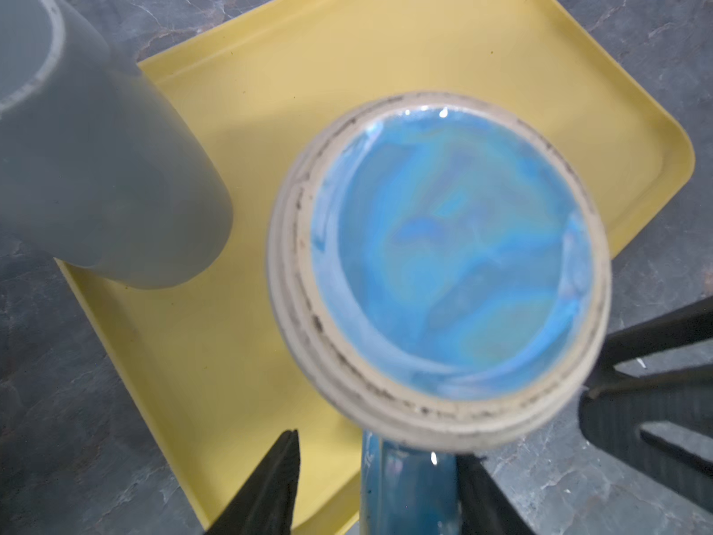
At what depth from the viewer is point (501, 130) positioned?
0.228ft

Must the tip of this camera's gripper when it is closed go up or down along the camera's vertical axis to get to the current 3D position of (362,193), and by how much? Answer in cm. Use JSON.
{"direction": "up", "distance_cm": 6.7}

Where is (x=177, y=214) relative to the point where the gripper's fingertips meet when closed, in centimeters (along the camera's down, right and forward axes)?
(-7.4, -8.3, 4.4)

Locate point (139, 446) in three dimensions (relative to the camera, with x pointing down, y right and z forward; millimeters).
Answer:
(84, -109, 154)

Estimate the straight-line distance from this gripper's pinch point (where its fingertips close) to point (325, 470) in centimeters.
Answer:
7.7

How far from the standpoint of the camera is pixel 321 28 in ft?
0.74

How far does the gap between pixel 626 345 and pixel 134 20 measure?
1.138 ft

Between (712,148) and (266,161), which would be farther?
(712,148)

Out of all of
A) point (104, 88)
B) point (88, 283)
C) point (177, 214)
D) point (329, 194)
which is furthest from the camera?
point (88, 283)

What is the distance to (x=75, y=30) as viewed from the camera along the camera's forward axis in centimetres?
9.5

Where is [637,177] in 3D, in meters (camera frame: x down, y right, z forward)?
(-0.062, 0.207, 0.211)

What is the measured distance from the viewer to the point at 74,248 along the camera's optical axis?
0.12 m

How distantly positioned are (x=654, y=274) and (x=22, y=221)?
0.33 m

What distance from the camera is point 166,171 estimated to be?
12.6cm

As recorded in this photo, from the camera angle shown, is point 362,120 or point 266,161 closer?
point 362,120

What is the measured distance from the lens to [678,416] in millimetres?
78

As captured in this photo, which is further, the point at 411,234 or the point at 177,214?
the point at 177,214

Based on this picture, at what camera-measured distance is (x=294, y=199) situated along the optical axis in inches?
2.42

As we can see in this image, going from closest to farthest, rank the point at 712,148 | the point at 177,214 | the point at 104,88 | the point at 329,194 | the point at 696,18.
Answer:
the point at 329,194, the point at 104,88, the point at 177,214, the point at 712,148, the point at 696,18

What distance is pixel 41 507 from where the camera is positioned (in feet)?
0.48

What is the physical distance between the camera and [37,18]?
0.09 metres

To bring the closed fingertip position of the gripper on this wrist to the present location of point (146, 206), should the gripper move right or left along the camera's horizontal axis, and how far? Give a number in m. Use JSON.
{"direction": "left", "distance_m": 0.087}

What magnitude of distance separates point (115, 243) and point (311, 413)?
0.378 ft

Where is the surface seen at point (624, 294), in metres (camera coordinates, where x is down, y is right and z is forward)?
(0.017, 0.180, 0.192)

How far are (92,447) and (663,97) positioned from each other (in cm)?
45.0

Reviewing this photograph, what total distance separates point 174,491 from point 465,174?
187 millimetres

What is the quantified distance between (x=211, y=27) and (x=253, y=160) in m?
0.11
